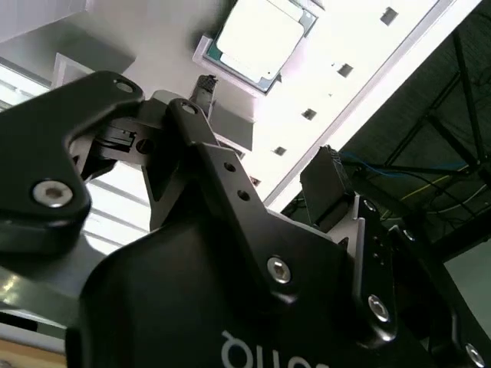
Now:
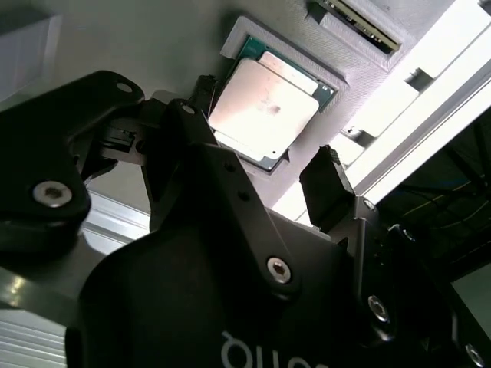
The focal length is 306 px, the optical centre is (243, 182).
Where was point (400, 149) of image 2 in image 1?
[375, 79]
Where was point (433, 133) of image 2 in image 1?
[400, 63]
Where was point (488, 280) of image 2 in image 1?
[481, 258]
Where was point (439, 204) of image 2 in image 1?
[437, 187]
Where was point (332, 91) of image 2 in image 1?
[314, 18]
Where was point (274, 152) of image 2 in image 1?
[269, 72]
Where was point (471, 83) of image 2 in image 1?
[429, 17]
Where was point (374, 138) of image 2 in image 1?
[352, 68]
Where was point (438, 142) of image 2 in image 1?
[405, 72]
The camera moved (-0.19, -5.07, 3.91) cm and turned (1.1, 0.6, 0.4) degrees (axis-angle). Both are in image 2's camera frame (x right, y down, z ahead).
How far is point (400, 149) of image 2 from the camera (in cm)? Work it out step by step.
Match in image 1: (375, 79)
Lens distortion: small
Without the rotation = (375, 79) rotated by (-1.1, -0.6, -0.4) degrees = (370, 85)
Shift in y = 85 − 149 = -64 px
Pixels from centre = 85 − 182 = -97 px
Depth = (focal length × move down − pixels from centre × move ahead) ÷ shift = (306 × (-5.07) − (-97) × 3.91) ÷ (-64) = (-1551.42 − (-379.27)) ÷ (-64) = -1172.15 ÷ (-64) = 18.3 cm
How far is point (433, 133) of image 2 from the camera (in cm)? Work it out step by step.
Match in image 1: (400, 63)
Lens distortion: small
Without the rotation = (400, 63) rotated by (-1.1, -0.6, -0.4) degrees = (394, 69)
Shift in y = 69 − 133 = -64 px
Pixels from centre = 69 − 182 = -113 px
Depth = (focal length × move down − pixels from centre × move ahead) ÷ shift = (306 × (-5.07) − (-113) × 3.91) ÷ (-64) = (-1551.42 − (-441.83)) ÷ (-64) = -1109.59 ÷ (-64) = 17.3 cm
